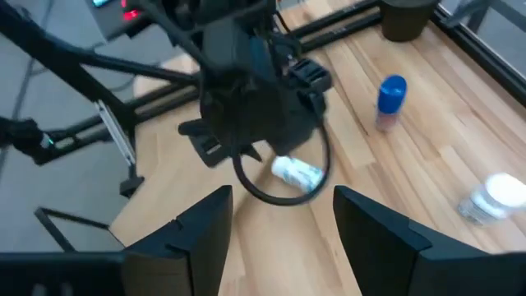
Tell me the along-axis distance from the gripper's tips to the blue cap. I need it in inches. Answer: approximately 13.0 inches
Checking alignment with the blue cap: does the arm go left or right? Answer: right
